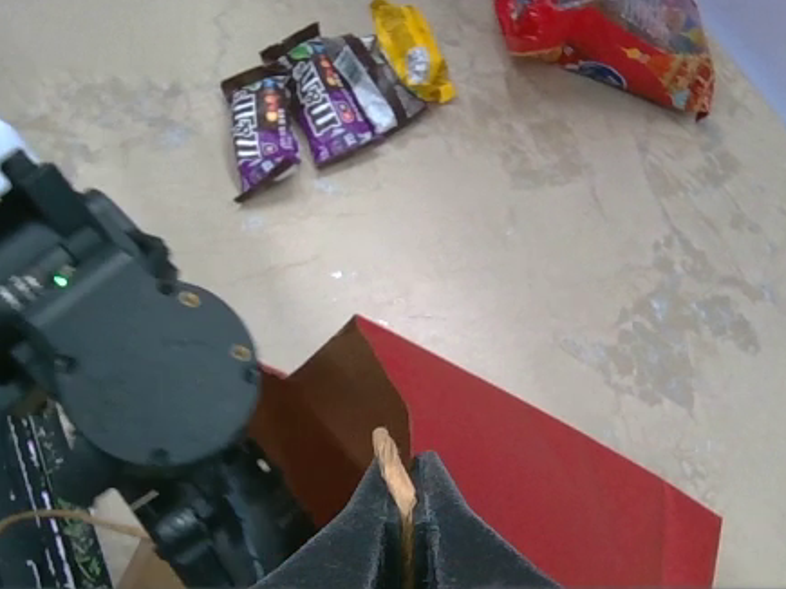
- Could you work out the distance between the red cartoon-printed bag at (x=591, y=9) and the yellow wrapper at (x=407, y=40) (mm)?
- About 159 millimeters.
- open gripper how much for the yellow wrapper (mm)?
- About 45 millimeters.
